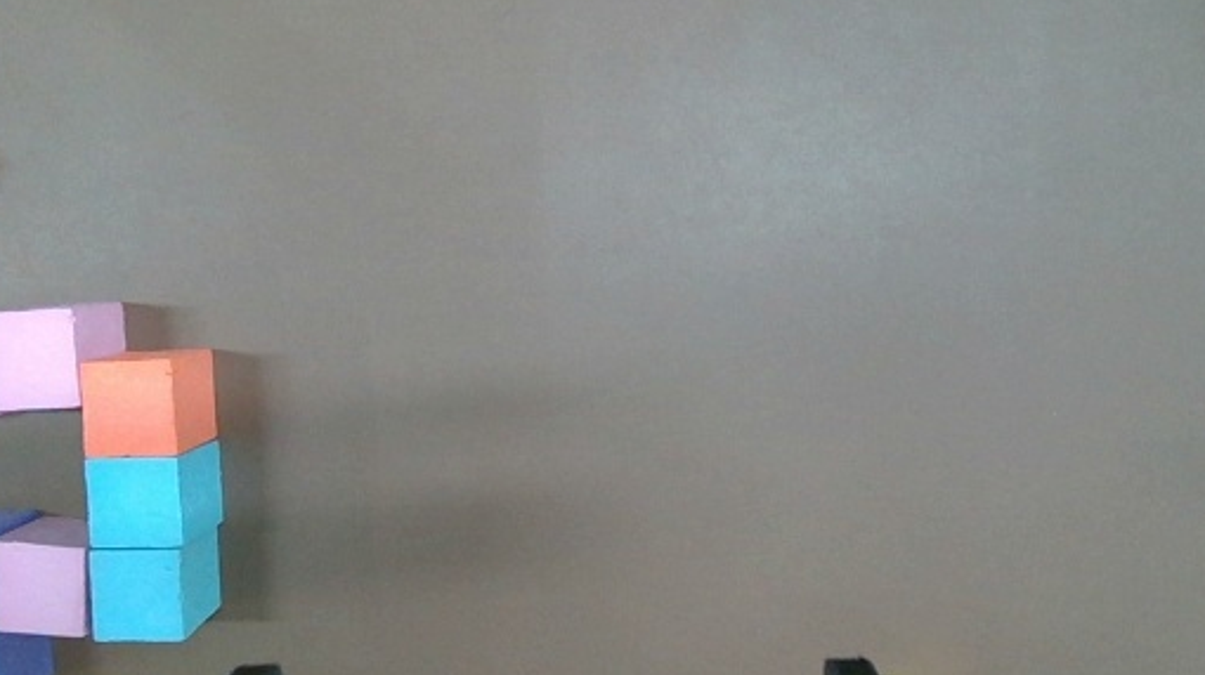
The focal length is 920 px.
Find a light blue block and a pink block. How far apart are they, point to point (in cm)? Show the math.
Light blue block: pixel (147, 503), depth ≈ 58.2 cm
Pink block: pixel (36, 350), depth ≈ 56.7 cm
Gap in the image plane ≈ 11.7 cm
Depth gap = 58.2 - 56.7 = 1.5 cm
Distance = sqrt(gap in the image plane^2 + depth gap^2) = sqrt(11.7^2 + 1.5^2) = 11.8 cm
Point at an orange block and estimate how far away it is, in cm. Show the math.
Pixel: (147, 400)
Opposite edges: (146, 353), (151, 457)
Size in pixels = sqrt((151 - 146)^2 + (457 - 353)^2) = 104 px
Actual size ≈ 6.7 cm
Distance from the camera = focal length * actual size / size in pixels = 920 * 6.7 / 104 = 59.3 cm
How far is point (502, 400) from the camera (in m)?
0.629
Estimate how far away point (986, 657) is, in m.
0.642
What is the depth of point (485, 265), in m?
0.621
